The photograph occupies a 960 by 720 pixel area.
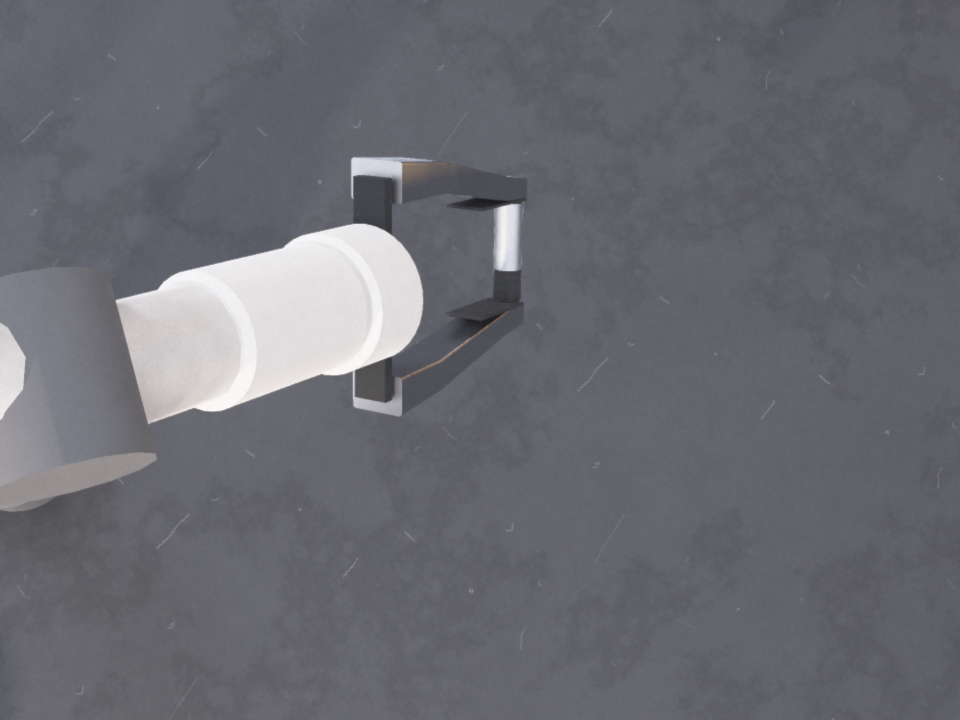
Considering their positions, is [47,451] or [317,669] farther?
[317,669]

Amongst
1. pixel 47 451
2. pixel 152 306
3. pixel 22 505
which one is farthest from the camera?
pixel 22 505

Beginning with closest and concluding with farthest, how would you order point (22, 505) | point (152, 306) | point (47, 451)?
point (47, 451)
point (152, 306)
point (22, 505)

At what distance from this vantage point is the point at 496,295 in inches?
27.25

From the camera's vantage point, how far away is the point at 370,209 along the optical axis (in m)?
0.581

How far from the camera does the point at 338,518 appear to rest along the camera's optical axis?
80.3 cm

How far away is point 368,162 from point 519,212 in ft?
0.390

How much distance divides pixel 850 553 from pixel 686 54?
31.9cm

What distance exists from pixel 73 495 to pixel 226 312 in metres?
0.363

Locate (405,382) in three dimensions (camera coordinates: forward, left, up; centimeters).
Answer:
(60.3, 3.3, -1.0)

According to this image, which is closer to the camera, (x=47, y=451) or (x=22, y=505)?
(x=47, y=451)

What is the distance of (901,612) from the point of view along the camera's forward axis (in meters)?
0.796

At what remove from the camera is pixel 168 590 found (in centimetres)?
79.6

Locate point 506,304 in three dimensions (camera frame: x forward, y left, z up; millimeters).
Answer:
(687, -13, 28)

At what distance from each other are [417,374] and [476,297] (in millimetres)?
221

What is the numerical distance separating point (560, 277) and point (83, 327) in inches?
17.29

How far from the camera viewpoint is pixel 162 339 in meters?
0.458

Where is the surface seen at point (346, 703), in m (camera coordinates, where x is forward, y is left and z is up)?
(0.785, 0.076, -0.196)

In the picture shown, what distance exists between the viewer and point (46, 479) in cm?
42.5

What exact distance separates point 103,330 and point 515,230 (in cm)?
29.0

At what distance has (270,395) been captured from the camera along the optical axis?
0.815 meters

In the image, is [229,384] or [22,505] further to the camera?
[22,505]

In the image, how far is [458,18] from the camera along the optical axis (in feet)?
2.810
